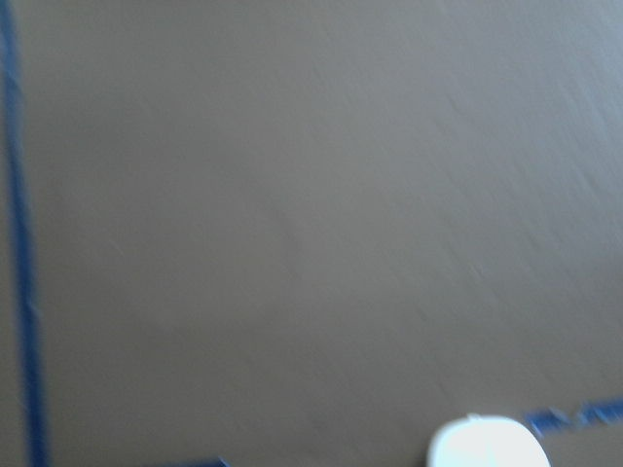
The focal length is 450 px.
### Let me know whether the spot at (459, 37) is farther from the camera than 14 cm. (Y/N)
Y

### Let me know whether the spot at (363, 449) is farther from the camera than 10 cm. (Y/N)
Y

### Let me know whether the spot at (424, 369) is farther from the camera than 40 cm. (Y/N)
N

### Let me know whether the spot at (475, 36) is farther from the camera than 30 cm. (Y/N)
N

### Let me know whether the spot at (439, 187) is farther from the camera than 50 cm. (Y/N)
N

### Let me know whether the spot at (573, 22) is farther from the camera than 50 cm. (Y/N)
N

